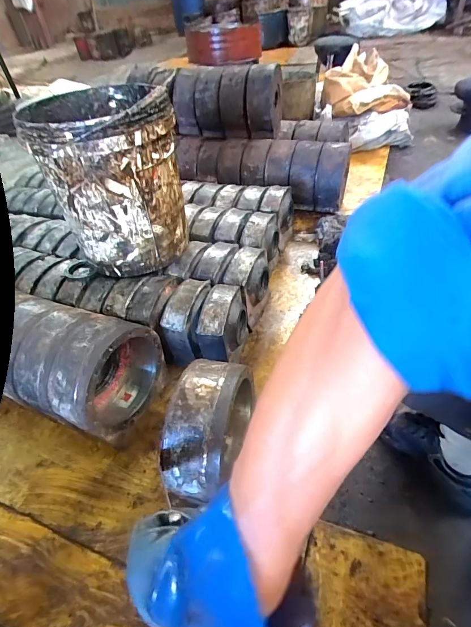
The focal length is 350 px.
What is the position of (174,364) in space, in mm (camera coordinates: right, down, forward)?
(-149, 124, 839)

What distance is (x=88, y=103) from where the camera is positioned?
0.778 metres

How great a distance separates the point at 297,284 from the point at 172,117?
1.807ft

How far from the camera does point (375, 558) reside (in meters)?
0.556

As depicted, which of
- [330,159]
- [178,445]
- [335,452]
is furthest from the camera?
[330,159]

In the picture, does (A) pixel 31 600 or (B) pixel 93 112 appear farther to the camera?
(B) pixel 93 112

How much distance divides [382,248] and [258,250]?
0.706 m

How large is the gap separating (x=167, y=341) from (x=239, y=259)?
0.262 metres

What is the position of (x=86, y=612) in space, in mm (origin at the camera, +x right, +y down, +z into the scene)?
(-234, 470, 540)

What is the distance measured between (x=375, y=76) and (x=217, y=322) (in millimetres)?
1719

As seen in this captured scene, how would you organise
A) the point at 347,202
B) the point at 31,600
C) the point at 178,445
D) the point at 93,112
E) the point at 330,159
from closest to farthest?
the point at 178,445, the point at 31,600, the point at 93,112, the point at 330,159, the point at 347,202

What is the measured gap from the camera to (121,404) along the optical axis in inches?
29.54

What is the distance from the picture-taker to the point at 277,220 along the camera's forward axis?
1019mm

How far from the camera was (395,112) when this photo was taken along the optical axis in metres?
1.597

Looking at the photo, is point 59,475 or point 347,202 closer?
point 59,475

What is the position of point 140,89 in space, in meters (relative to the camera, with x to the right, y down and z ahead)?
(-0.207, -0.487, 0.758)

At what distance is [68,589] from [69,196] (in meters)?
0.699

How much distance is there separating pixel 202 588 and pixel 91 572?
1.561ft

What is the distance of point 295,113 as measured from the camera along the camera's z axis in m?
1.753

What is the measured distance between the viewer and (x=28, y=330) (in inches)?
25.36

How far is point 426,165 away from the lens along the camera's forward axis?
148.9 centimetres

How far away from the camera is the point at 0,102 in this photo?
198.9cm

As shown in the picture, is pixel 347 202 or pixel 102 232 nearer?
pixel 102 232
